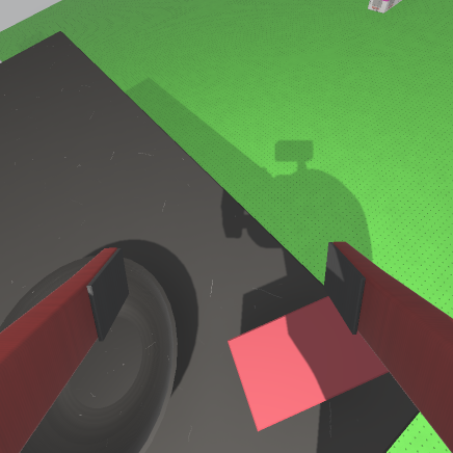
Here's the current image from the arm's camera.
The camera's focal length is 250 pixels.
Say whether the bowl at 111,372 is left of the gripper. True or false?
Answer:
true
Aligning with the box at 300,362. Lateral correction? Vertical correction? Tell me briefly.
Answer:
Move 0.045 m to the right and 0.086 m down.
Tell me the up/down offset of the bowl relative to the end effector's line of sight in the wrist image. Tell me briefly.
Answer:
About 0.155 m down.
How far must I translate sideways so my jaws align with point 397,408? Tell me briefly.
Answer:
My estimate is 0.120 m to the right.
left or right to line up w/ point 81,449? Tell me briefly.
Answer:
Pretty sure it's left.
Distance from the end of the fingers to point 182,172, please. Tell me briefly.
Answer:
About 0.245 m.
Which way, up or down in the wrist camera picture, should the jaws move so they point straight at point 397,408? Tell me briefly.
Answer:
That's a move down.
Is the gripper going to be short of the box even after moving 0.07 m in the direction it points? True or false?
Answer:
false
